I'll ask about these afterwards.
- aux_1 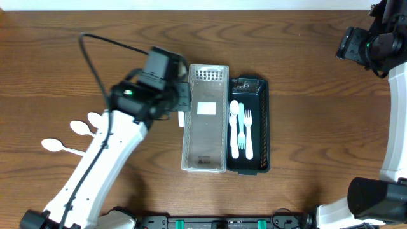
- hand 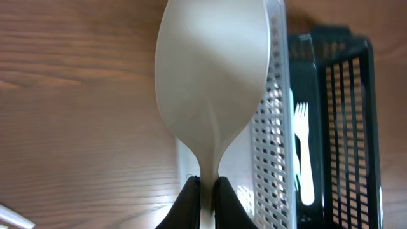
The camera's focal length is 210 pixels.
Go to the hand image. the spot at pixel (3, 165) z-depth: 25.6 centimetres
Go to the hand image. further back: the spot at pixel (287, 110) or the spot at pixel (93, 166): the spot at pixel (93, 166)
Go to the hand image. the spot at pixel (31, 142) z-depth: 26.3 centimetres
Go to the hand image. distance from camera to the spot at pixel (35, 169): 26.3 centimetres
